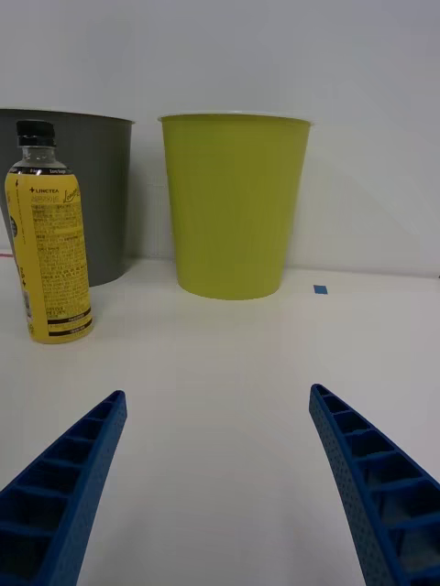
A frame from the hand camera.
Width of the light green bin at <233, 198> please. (Unit: millimeters) Reply in plain English. About 165 mm, judging by the image.
For my depth test, please say which of the gray bin at <100, 156> and the yellow bottle is the farther object. Reply in plain English. The gray bin is farther.
Give the 3D distance separating the yellow bottle at <43, 204> and the gray bin at <100, 156>. (Unit: millimeters) Reply in plain English. Approximately 178 mm.
